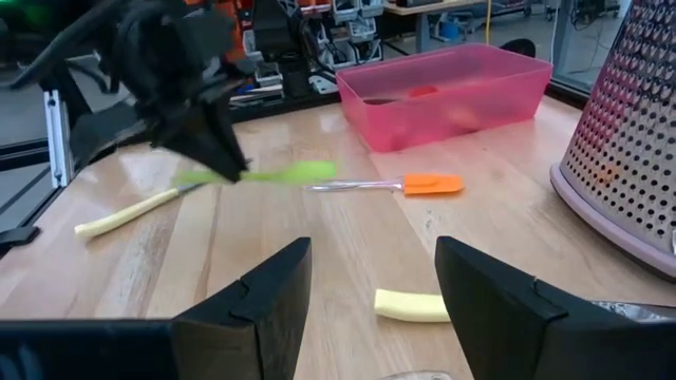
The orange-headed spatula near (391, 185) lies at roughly 36.6 cm from the camera.
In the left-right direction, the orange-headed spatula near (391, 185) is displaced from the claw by 4.4 cm right.
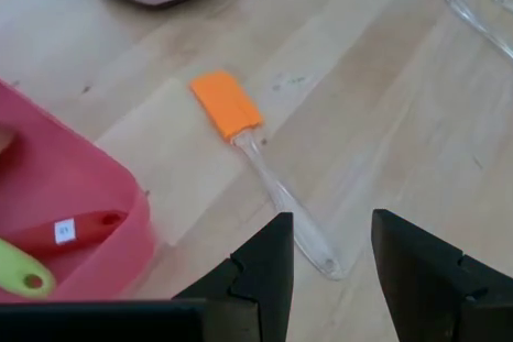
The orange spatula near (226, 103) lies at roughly 26.9 cm from the camera.
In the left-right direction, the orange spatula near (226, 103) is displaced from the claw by 6.4 cm left.
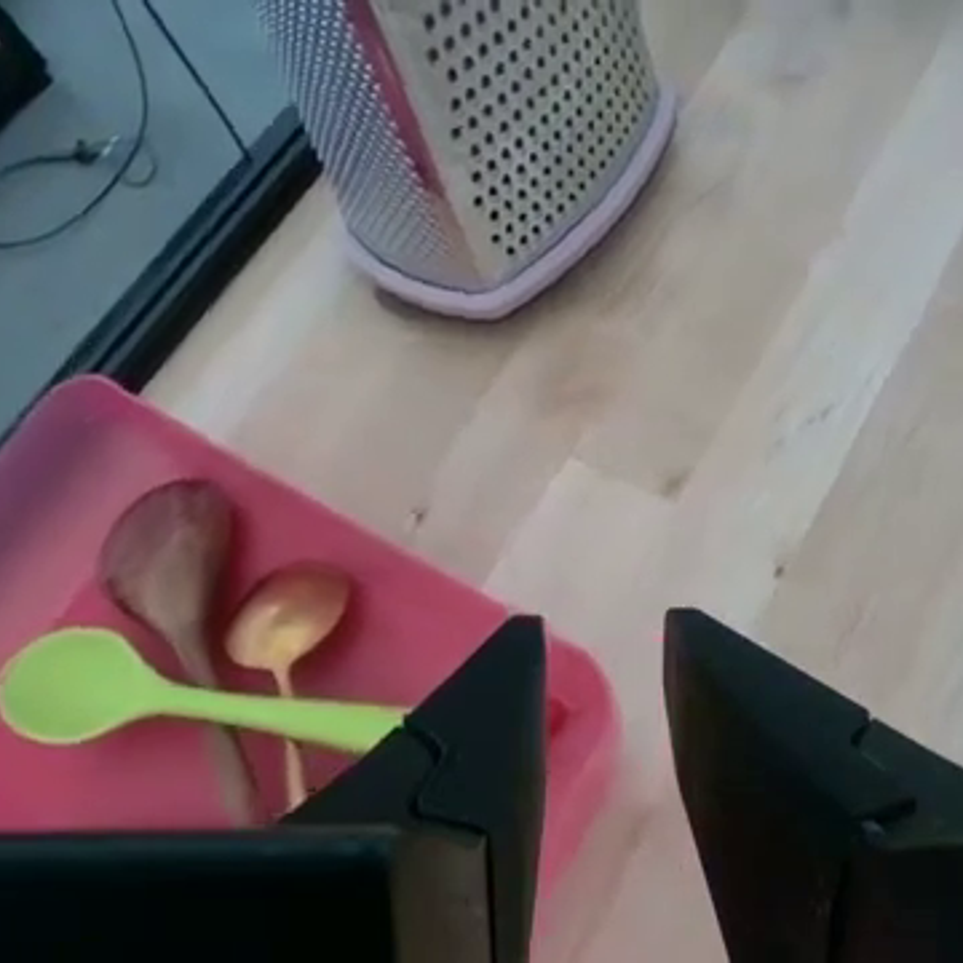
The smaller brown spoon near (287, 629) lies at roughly 32.4 cm from the camera.
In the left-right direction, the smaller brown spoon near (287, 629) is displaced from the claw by 9.6 cm left.
